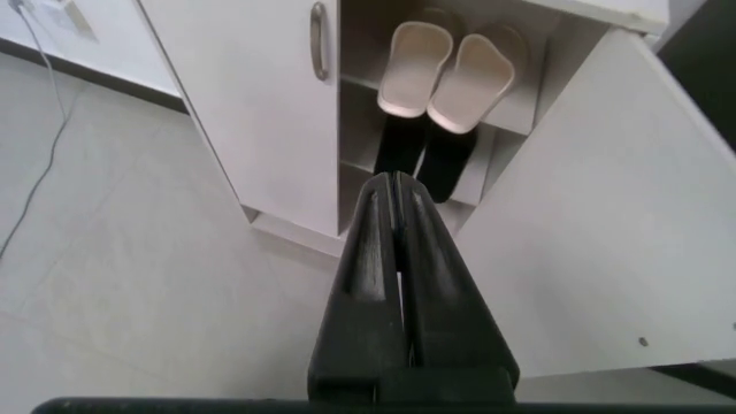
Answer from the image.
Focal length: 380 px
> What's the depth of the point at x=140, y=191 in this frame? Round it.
It's 115 centimetres away.
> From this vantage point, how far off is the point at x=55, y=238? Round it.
109 centimetres or so.
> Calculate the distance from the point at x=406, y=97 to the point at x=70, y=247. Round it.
108 centimetres
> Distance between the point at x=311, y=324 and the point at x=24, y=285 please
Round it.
81 centimetres
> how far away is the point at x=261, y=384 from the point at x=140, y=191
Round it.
I'd say 68 centimetres.
